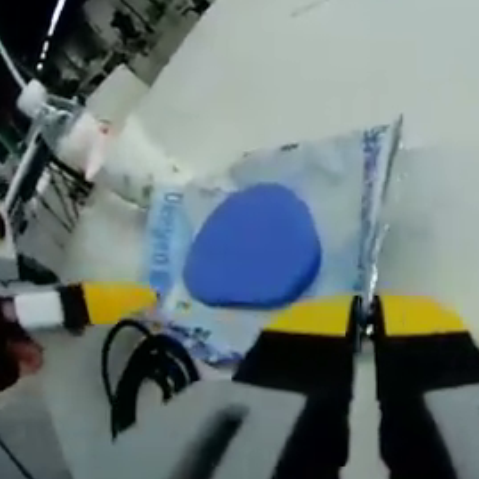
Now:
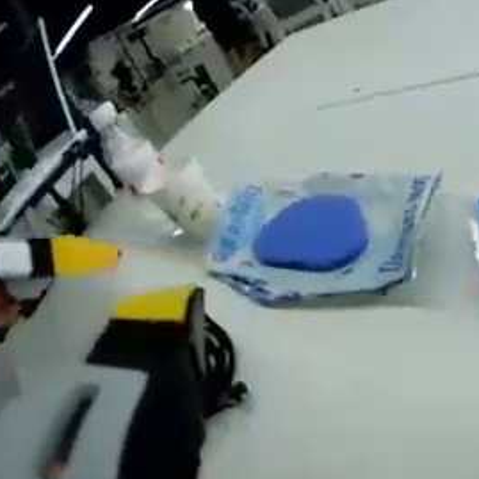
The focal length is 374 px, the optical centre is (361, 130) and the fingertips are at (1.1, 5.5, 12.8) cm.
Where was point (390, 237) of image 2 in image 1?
[350, 243]
